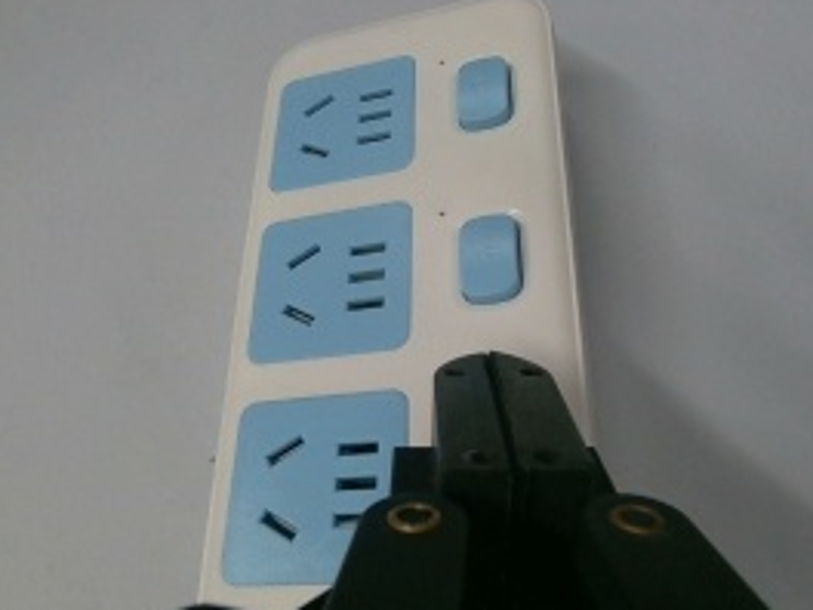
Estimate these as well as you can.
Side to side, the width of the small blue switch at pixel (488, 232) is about 1.1 centimeters.
